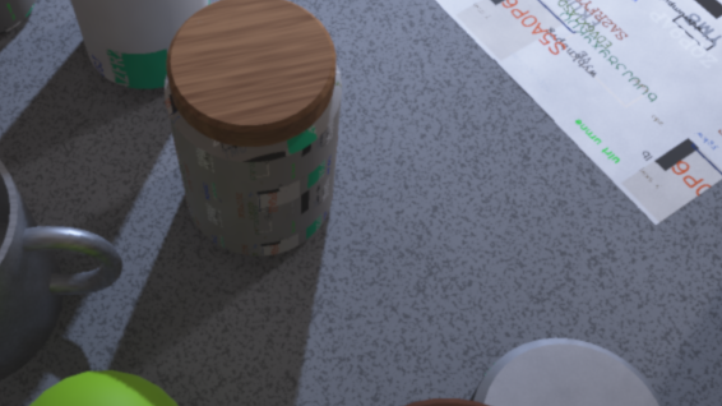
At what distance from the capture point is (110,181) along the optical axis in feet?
1.510

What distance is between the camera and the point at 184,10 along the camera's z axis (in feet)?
1.455

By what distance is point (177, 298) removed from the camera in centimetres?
43.3

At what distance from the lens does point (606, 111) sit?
50.1 centimetres

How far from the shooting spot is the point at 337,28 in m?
0.517

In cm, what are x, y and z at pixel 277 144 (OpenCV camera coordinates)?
(-3.4, -2.3, 36.0)

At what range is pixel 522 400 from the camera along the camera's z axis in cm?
38.6

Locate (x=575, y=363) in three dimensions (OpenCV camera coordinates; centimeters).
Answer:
(9.2, 6.9, 39.6)

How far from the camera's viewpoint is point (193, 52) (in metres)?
0.359

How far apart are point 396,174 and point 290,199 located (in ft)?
0.306

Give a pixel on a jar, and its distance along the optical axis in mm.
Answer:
[255, 121], 345 mm

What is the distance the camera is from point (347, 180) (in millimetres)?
470
